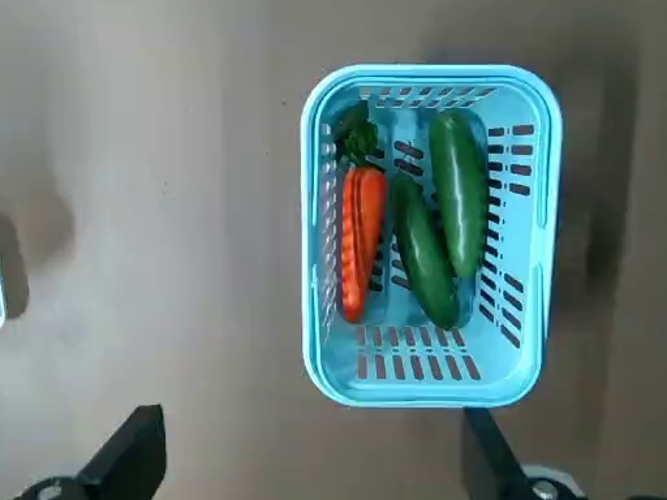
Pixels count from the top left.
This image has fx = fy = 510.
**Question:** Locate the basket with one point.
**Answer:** (421, 376)

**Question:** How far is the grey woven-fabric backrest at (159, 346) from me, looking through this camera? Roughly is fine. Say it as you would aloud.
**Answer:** Can't see any grey woven-fabric backrest

